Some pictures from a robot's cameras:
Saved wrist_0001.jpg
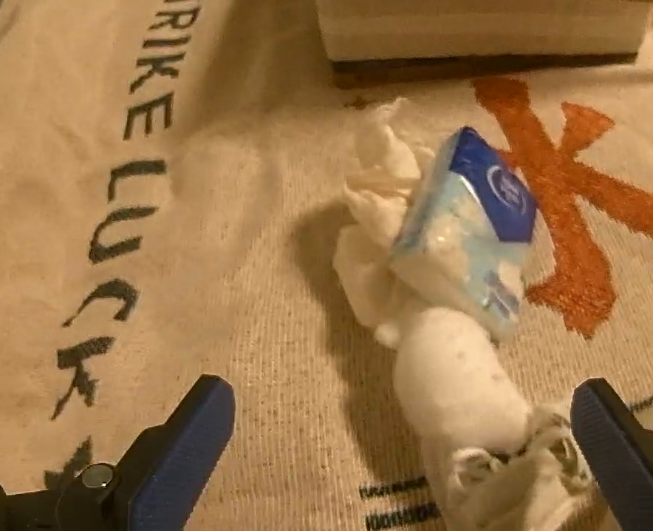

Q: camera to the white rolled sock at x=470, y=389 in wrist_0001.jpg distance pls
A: 12.5 centimetres
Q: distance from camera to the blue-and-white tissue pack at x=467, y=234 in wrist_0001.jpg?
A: 14.4 centimetres
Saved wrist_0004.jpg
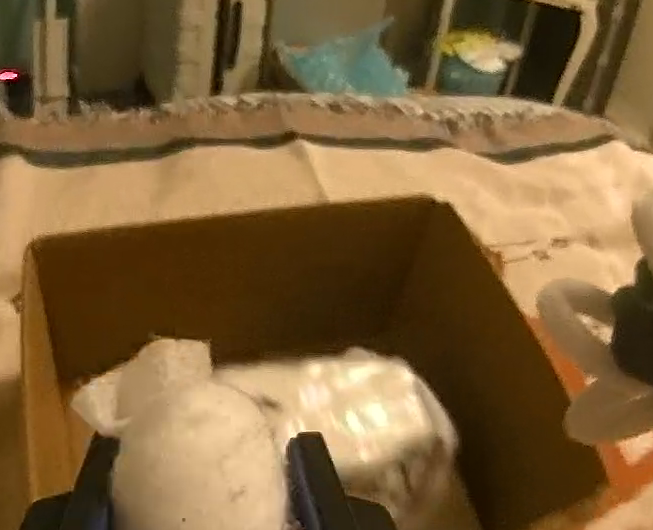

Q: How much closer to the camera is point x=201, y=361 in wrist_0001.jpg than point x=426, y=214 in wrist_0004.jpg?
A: 16.0 centimetres
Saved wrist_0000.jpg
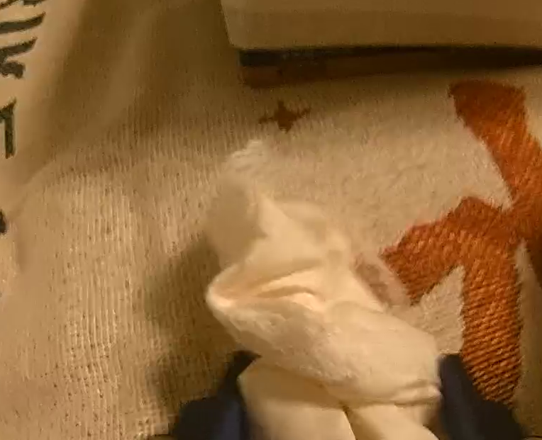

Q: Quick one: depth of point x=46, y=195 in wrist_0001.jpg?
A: 24.7 centimetres
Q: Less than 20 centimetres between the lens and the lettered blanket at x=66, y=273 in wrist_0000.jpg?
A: yes
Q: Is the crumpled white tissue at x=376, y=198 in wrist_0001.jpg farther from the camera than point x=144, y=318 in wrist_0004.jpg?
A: no
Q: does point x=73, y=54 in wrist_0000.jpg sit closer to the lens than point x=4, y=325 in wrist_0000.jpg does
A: no
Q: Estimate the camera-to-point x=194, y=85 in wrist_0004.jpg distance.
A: 173.6 centimetres
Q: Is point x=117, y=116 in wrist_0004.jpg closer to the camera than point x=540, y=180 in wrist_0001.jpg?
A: no
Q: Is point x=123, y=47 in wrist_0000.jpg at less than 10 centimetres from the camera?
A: no
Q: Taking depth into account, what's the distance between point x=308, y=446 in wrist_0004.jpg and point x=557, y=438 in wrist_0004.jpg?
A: 18.0 centimetres
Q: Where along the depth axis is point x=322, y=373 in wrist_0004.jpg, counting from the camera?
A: 21.4 centimetres
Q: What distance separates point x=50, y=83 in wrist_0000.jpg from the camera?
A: 18.4 centimetres
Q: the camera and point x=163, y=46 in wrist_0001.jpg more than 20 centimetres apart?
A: yes
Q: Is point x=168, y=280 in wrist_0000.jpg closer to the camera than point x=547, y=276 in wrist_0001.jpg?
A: yes
